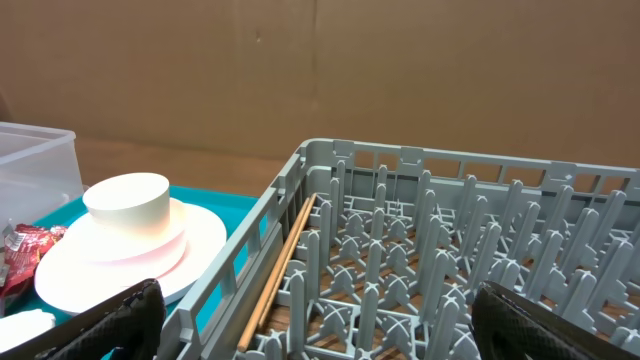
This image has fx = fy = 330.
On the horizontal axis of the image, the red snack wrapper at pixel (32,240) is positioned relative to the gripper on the left.
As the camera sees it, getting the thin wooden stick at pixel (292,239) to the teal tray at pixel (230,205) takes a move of 10 centimetres to the left, 3 centimetres up and 12 centimetres forward.
